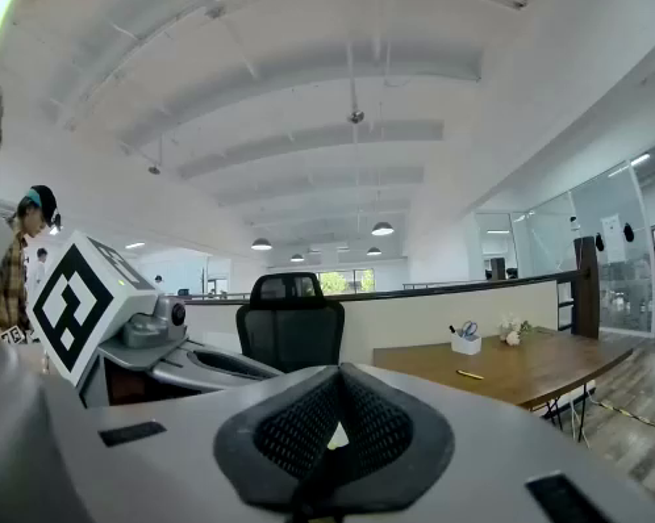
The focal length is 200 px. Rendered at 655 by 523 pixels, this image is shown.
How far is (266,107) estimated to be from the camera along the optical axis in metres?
2.181

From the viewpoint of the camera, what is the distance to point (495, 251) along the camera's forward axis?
3.331 meters

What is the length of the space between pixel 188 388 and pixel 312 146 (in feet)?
10.898

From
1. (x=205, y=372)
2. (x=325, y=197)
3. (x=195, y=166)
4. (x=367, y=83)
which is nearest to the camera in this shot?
(x=205, y=372)

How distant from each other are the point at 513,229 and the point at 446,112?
9.357ft

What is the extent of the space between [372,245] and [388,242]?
1.626 ft

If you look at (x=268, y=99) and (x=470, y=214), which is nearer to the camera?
(x=268, y=99)

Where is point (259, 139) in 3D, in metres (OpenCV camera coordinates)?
(-1.028, -1.811, 2.660)

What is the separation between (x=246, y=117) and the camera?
2279 mm

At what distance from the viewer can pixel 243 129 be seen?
8.026ft

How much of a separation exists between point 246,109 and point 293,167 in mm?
1282

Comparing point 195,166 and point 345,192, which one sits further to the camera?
point 345,192

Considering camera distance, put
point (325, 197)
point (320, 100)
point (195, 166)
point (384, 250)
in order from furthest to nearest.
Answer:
point (384, 250) → point (325, 197) → point (195, 166) → point (320, 100)

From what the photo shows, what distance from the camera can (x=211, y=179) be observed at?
3228mm

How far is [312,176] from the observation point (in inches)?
141.02

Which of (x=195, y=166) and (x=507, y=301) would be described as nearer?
(x=507, y=301)

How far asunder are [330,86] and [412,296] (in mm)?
2558

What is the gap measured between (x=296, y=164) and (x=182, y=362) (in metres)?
3.642

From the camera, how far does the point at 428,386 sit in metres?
0.071

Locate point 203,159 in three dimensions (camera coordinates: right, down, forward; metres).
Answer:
(-2.037, -1.656, 2.792)

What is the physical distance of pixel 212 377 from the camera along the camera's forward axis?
98 mm

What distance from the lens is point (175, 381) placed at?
0.283ft

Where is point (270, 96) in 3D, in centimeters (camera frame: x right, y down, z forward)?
(-74.3, -205.8, 205.2)
